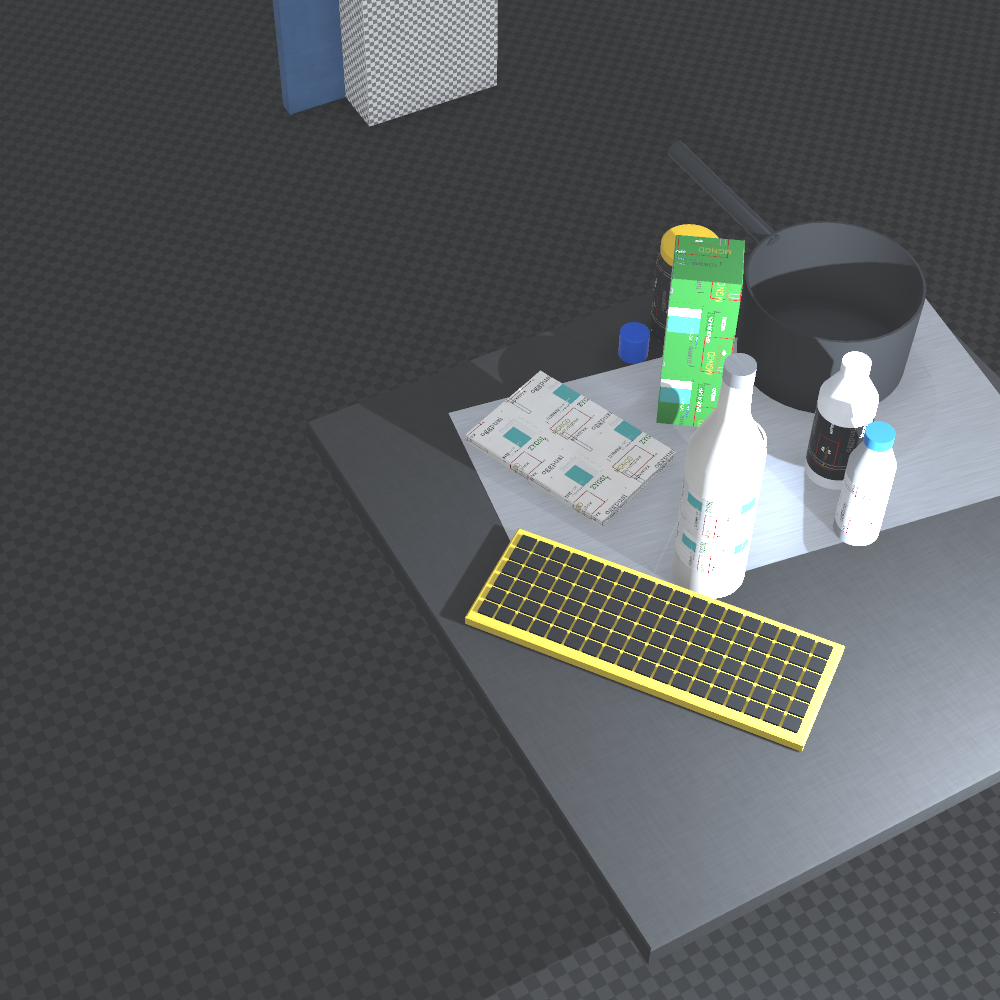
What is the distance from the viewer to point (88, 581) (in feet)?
9.531

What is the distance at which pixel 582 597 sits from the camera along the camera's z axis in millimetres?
1792

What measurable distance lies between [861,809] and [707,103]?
2.392 meters

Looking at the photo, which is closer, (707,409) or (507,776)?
(707,409)

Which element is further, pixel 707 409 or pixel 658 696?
pixel 707 409

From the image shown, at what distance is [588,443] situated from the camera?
1.940 meters

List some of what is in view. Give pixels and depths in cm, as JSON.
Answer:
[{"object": "bottle", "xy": [866, 486], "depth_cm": 179.1}, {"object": "cylinder", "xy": [634, 342], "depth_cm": 200.8}]

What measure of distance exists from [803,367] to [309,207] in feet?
5.888

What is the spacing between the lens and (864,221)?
351.2 cm

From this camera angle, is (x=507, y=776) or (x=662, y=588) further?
(x=507, y=776)

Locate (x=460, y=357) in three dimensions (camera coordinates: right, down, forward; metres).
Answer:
(-0.073, -0.262, 3.253)

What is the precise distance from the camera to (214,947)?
8.145 feet

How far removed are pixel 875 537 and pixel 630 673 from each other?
12.74 inches

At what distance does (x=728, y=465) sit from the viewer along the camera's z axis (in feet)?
5.469

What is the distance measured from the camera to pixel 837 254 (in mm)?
2057

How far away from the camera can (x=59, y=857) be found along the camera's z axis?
257.3 centimetres

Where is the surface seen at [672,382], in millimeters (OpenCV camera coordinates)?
(188, -128, 1923)

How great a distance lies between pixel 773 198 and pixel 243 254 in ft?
3.493
